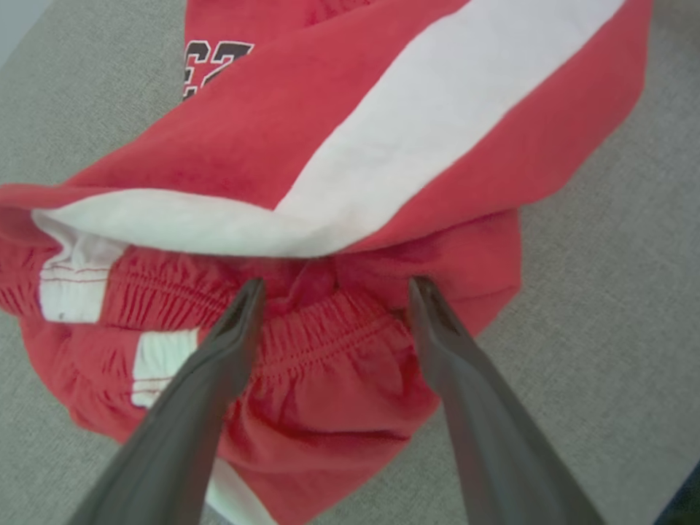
Depth reading at the surface at column 363, row 41? Answer in inches. Number only.
4.8

Tell me if the waistband seen at column 304, row 343 is beyond 7 inches from the camera.
Nope

If I'm looking through this camera, how far away is the surface at column 665, row 329? Answer in inches. Number only.
5.3

what is distance of the surface at column 364, row 91 to the camera
Answer in inches. Number only.
4.6

